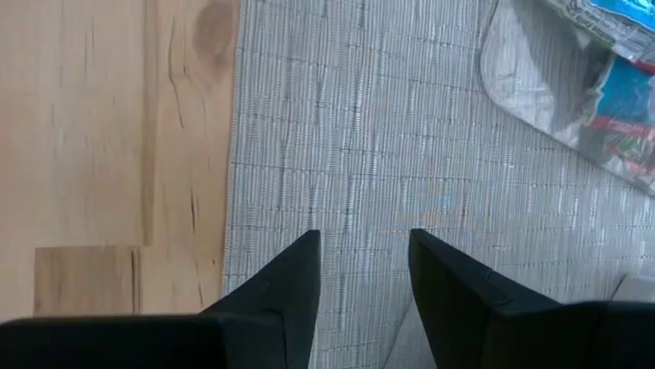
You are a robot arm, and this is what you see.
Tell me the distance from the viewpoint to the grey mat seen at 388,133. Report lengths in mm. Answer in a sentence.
The range from the camera to the grey mat seen at 388,133 is 189mm.
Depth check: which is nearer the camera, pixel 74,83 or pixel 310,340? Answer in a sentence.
Of pixel 74,83 and pixel 310,340, the camera is closer to pixel 310,340.
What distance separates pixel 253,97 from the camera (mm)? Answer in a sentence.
In camera coordinates, pixel 253,97 has a depth of 164mm.
